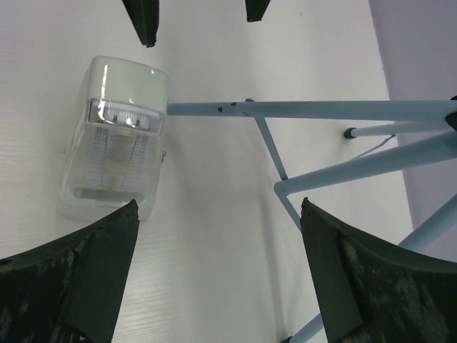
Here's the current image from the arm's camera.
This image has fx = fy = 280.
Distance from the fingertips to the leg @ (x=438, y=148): 15 cm.
